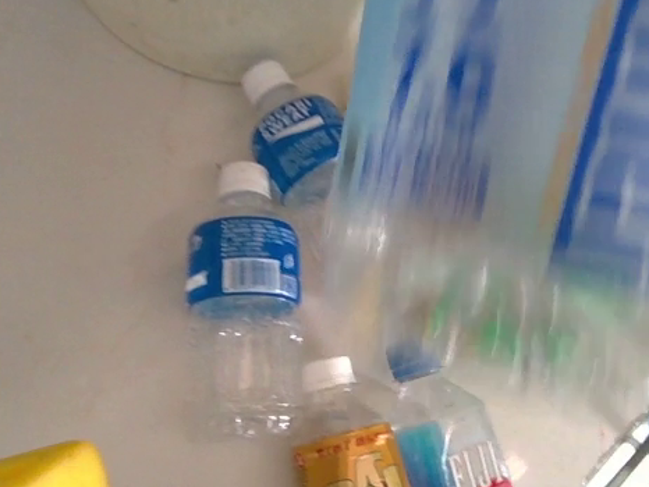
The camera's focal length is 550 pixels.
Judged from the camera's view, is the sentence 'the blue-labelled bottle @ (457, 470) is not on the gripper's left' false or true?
True.
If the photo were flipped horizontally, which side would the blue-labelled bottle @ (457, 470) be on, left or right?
Left.
